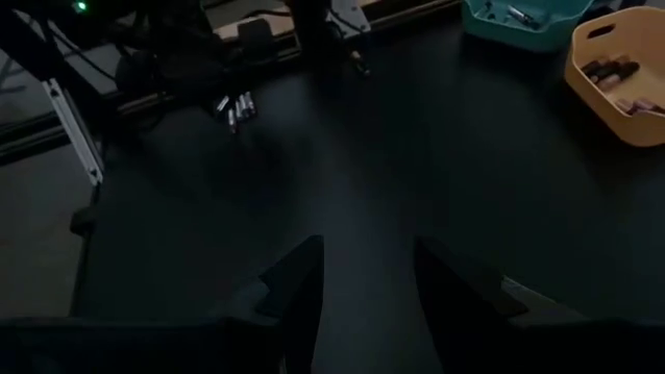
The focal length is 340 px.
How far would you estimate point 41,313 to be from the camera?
0.40 metres

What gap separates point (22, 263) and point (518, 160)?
24.93 inches

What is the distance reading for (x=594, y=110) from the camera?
0.38 m

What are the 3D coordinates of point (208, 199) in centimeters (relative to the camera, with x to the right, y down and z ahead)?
(-15.8, 1.6, 43.3)

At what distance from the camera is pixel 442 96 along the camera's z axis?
0.45 metres

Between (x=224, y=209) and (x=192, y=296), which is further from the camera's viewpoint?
(x=224, y=209)

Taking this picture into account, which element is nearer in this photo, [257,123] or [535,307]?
[535,307]

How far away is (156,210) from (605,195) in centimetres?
51.7

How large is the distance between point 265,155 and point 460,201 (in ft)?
0.82

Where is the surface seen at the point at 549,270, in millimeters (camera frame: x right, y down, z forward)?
(203, 78, 312)

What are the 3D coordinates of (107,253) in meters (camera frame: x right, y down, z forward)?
(-0.281, 0.083, 0.420)

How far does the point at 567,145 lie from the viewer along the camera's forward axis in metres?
0.38

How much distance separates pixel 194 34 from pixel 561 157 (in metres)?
0.42

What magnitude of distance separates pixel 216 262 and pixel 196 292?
0.123ft

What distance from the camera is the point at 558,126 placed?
0.39m

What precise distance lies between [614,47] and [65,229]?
74.3 cm

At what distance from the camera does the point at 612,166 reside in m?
0.35

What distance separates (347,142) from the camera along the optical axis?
17.24 inches

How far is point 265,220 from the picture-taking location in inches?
15.77

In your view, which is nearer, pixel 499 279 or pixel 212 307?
pixel 499 279

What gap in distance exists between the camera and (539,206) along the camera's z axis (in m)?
0.34

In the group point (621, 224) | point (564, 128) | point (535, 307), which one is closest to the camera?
point (535, 307)

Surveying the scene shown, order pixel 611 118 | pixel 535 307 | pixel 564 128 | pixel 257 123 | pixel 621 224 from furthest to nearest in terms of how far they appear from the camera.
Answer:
pixel 257 123 → pixel 564 128 → pixel 611 118 → pixel 621 224 → pixel 535 307
